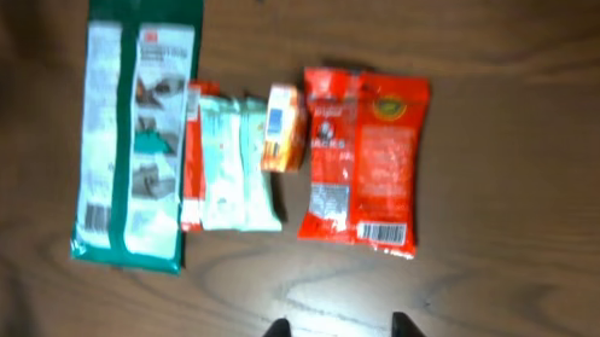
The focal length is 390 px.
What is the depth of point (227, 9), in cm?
39.9
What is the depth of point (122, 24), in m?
0.415
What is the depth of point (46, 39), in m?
0.447
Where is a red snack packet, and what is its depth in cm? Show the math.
Position in the image: (366, 105)
Endpoints: (353, 243), (368, 72)
Apparent size = √((368 - 353)² + (243 - 72)²) = 172 px
Real size ≈ 15.7 cm
Distance = focal length · real size / apparent size = 390 · 15.7 / 172 = 35.6 cm
